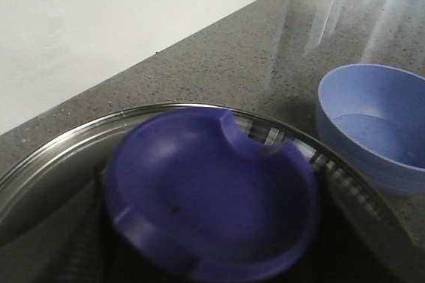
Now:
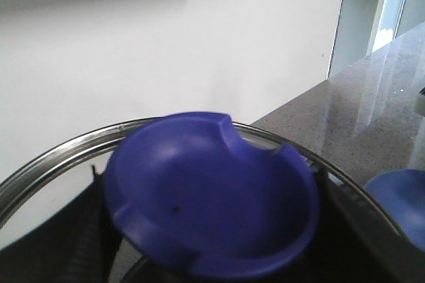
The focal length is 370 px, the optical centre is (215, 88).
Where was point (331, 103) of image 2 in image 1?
[289, 9]
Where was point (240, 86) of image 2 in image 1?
out of view
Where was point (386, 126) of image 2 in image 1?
[346, 33]
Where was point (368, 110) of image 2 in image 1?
[327, 16]
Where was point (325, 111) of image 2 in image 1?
[283, 17]
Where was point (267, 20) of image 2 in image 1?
out of view
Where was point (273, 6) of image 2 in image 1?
out of view
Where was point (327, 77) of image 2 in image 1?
out of view
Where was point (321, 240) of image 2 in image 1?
on the gripper
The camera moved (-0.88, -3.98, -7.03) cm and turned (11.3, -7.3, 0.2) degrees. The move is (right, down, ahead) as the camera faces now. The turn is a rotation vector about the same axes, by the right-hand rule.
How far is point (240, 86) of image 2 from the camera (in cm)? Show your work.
Same point in image 1: out of view, so can't triangulate
Depth by eye ≈ 58.2 cm
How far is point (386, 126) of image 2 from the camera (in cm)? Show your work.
Same point in image 1: (346, 33)
Lens distortion: small
Corrected for the turn = (346, 33) rotated by (-11.3, 7.3, -0.2) degrees = (400, 105)
Shift in y = 105 - 126 = -21 px
Pixels from centre = 105 - 88 = 17 px
Depth = (focal length · move down - pixels from centre · move ahead) / shift = (370 · (-3.98) - 17 · (-7.03)) / (-21) = (-1472.6 - (-119.51)) / (-21) = -1353.09 / (-21) = 64.4 cm
